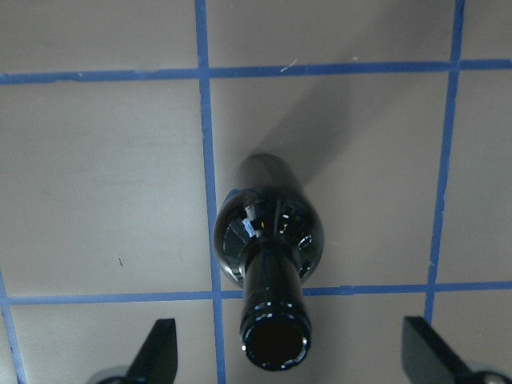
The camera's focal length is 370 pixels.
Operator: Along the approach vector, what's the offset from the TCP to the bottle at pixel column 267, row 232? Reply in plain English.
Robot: The bottle at pixel column 267, row 232 lies ahead of the gripper tips, along the gripper axis, by 2.4 inches.
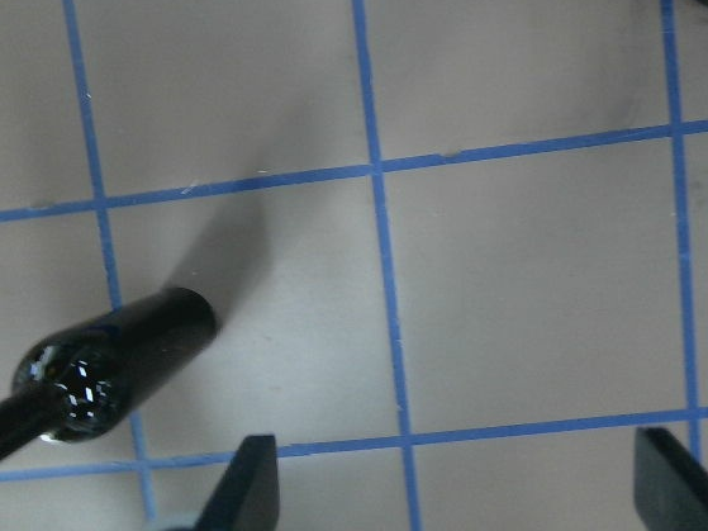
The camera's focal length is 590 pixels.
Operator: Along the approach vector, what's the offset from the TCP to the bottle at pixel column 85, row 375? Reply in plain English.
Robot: The bottle at pixel column 85, row 375 lies ahead of the gripper tips, along the gripper axis, by 7.2 inches.
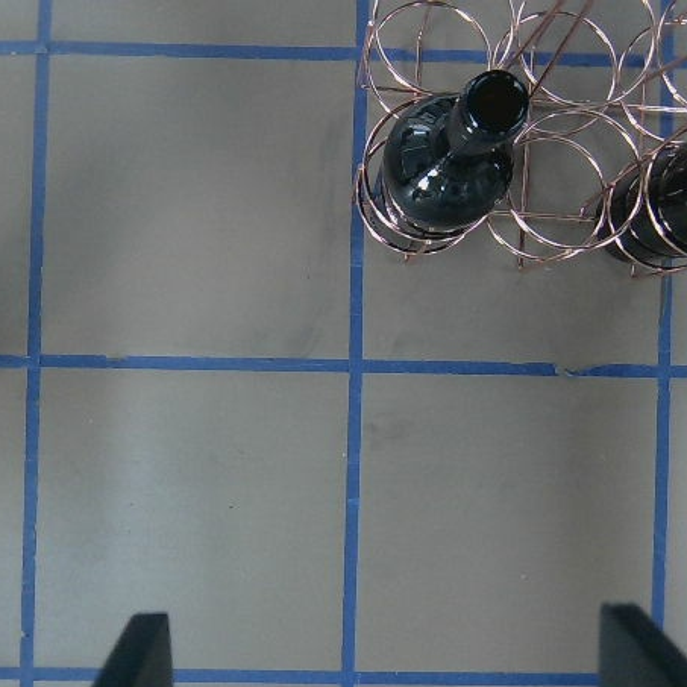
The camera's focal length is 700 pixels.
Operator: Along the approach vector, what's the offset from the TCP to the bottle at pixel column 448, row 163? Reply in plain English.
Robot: The bottle at pixel column 448, row 163 lies ahead of the gripper tips, along the gripper axis, by 8.0 inches.
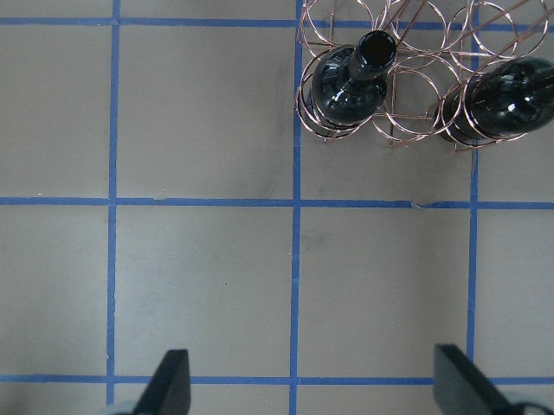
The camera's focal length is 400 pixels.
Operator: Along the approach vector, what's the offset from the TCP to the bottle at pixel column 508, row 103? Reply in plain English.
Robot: The bottle at pixel column 508, row 103 lies ahead of the gripper tips, along the gripper axis, by 8.8 inches.
